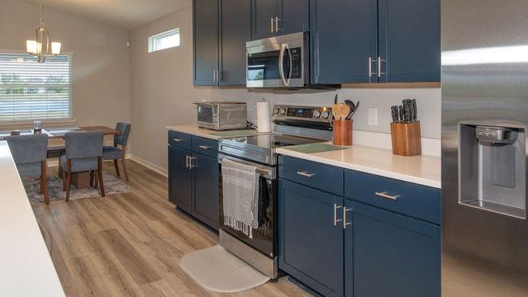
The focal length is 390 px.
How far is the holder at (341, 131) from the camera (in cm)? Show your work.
Edge pixels: (342, 119), (342, 146)
True span ≈ 20.4 cm
Apparent span = 146 − 119 = 27 px
Distance from the camera = focal length × true span / apparent span = 390 × 20.4 / 27 = 294.7 cm
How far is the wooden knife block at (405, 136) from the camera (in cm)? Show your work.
Edge pixels: (405, 122), (405, 156)
True span ≈ 21.5 cm
Apparent span = 156 − 122 = 34 px
Distance from the camera = focal length × true span / apparent span = 390 × 21.5 / 34 = 246.6 cm
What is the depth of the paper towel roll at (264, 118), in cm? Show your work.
Edge pixels: (263, 99), (264, 133)
True span ≈ 32.0 cm
Apparent span = √((264 − 263)² + (133 − 99)²) = 34 px
Distance from the camera = focal length × true span / apparent span = 390 × 32.0 / 34 = 367.1 cm
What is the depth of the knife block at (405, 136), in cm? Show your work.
Edge pixels: (405, 122), (405, 156)
True span ≈ 21.5 cm
Apparent span = 156 − 122 = 34 px
Distance from the camera = focal length × true span / apparent span = 390 × 21.5 / 34 = 246.6 cm
